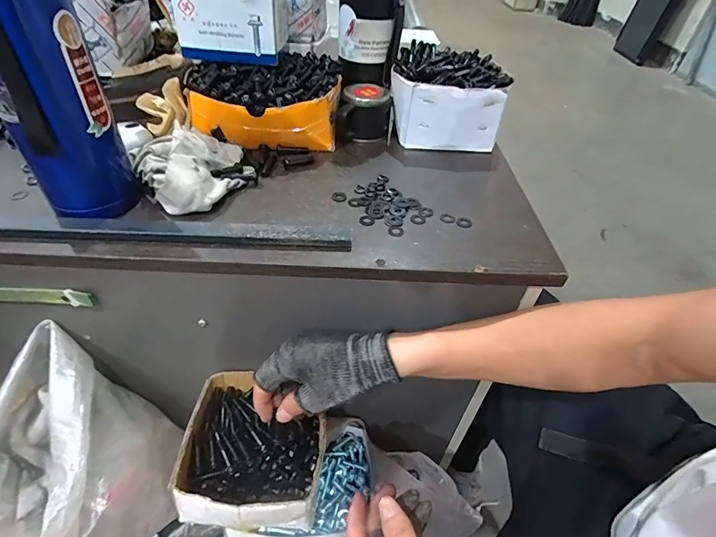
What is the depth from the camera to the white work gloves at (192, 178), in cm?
42.6
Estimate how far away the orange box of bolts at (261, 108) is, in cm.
50.5
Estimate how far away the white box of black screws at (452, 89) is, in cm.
54.0
